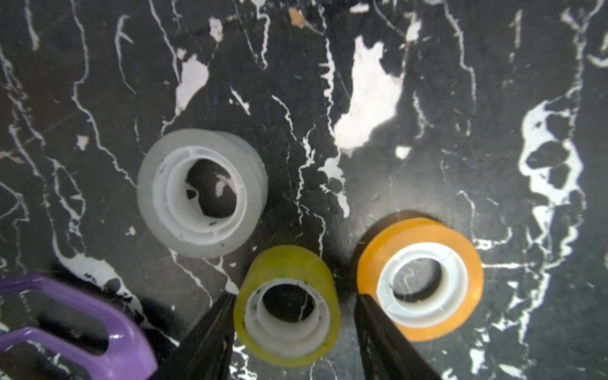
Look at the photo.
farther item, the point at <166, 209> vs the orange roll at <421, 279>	the orange roll at <421, 279>
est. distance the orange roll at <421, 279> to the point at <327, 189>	6.2 cm
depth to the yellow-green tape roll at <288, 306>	10.6 cm
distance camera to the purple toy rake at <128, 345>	10.4 cm
